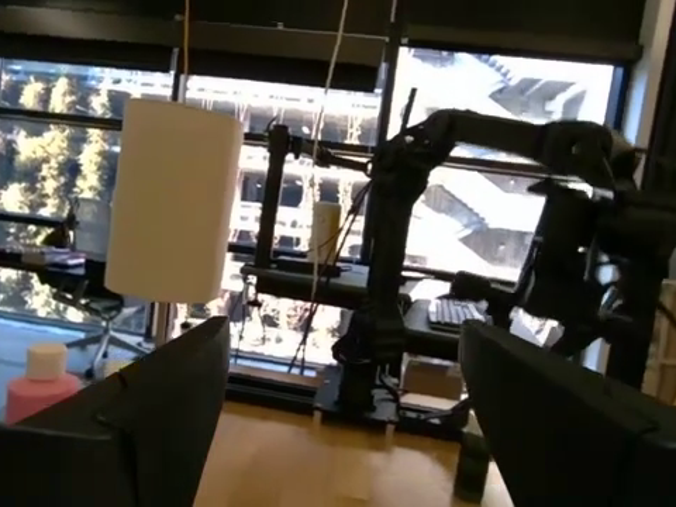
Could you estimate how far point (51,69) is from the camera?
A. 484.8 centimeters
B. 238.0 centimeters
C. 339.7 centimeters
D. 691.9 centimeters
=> C. 339.7 centimeters
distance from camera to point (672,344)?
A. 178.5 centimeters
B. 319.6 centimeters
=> B. 319.6 centimeters
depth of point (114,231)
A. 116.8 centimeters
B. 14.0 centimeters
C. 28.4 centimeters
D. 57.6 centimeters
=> D. 57.6 centimeters
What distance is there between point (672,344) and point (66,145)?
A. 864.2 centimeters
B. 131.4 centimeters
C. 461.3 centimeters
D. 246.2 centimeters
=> C. 461.3 centimeters
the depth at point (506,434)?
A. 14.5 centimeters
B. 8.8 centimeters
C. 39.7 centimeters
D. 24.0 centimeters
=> B. 8.8 centimeters
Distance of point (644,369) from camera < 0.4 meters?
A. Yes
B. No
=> B. No
